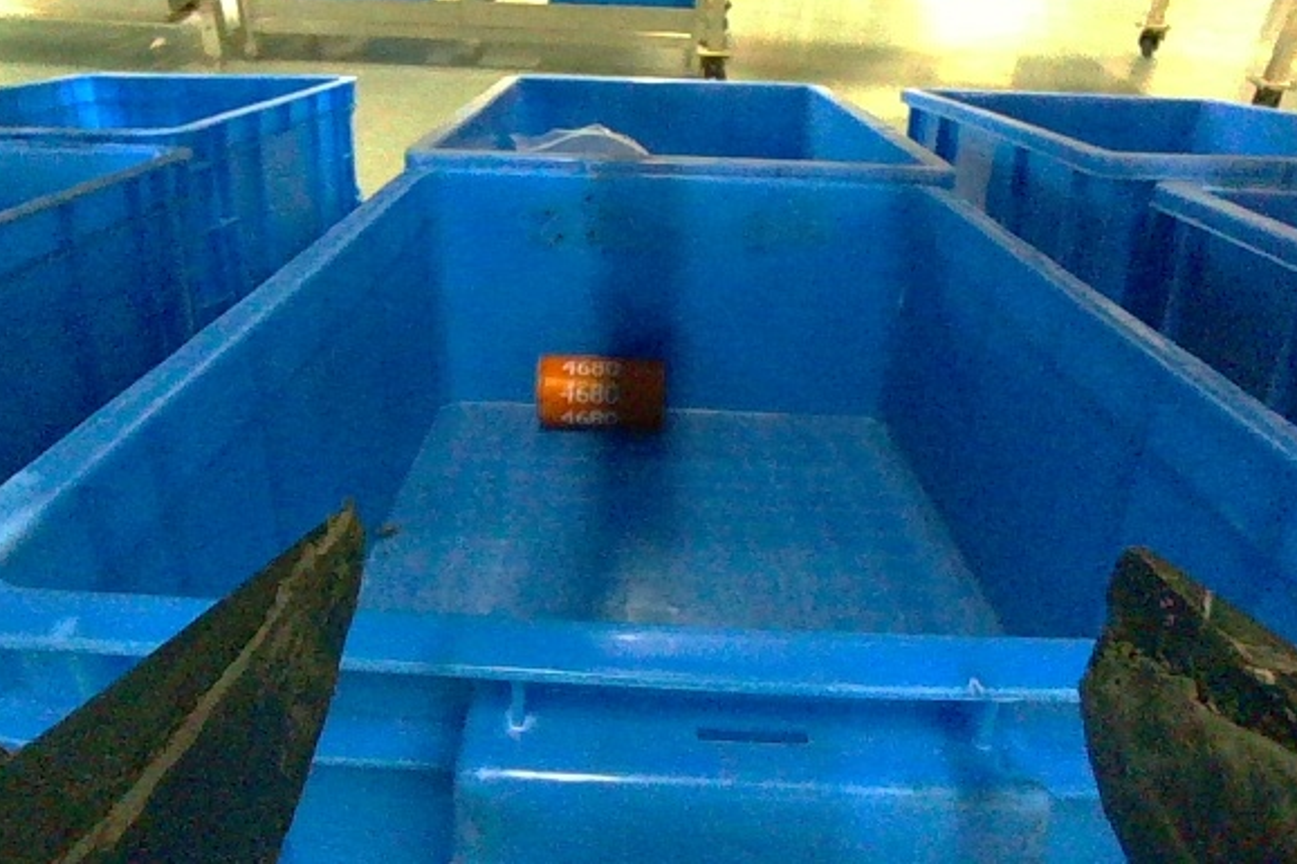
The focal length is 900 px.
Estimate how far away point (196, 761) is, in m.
0.069
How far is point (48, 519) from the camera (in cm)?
19.6
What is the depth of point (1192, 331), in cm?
51.8
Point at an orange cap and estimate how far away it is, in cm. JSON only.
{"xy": [600, 389], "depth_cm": 53.9}
